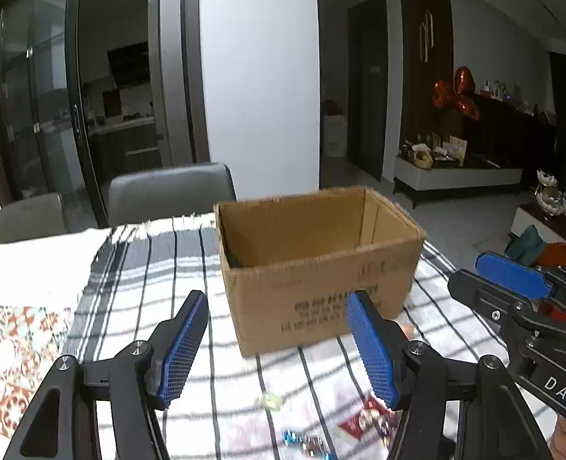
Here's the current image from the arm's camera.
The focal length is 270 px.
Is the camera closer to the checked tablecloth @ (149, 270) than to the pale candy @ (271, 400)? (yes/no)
No.

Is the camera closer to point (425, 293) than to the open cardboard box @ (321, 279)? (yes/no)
No.

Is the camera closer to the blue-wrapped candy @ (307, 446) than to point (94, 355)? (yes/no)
Yes.

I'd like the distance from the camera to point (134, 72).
2.615m.

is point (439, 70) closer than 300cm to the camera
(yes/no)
Yes.

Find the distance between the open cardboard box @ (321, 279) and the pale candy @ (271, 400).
0.148m.

